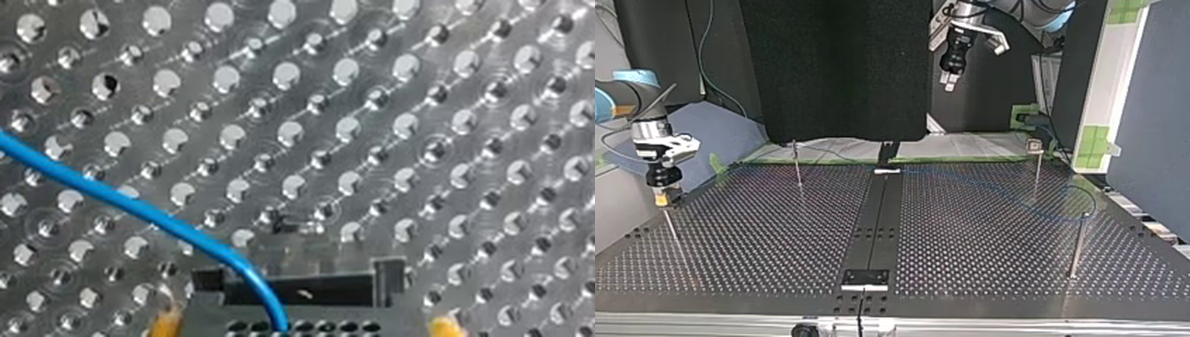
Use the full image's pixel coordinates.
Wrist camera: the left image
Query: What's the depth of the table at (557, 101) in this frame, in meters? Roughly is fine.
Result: 0.25
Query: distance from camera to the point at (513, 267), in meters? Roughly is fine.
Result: 0.28
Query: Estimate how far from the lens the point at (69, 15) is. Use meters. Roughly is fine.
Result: 0.24
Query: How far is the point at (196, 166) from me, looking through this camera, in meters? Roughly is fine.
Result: 0.26
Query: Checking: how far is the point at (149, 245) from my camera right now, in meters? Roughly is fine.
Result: 0.27
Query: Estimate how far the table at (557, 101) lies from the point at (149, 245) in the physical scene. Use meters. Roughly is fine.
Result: 0.15
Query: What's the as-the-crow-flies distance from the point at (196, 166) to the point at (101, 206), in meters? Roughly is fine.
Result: 0.04
